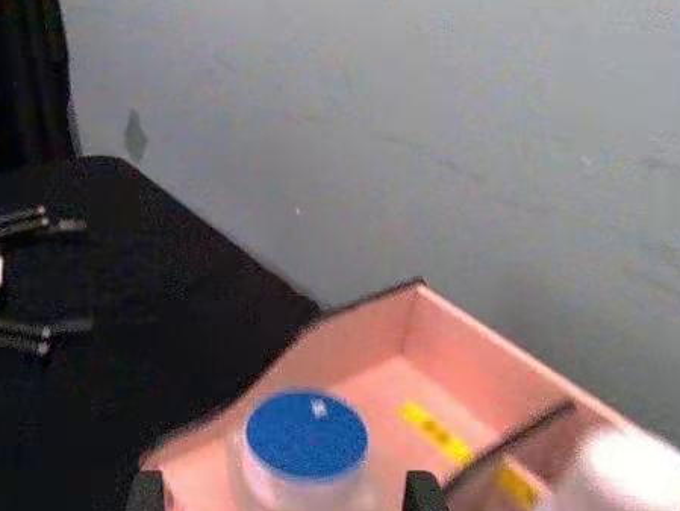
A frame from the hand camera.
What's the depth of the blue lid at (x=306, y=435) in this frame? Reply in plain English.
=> The camera is separated from the blue lid at (x=306, y=435) by 25 cm.
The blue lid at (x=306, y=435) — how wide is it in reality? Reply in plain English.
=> The width of the blue lid at (x=306, y=435) is 5 cm.
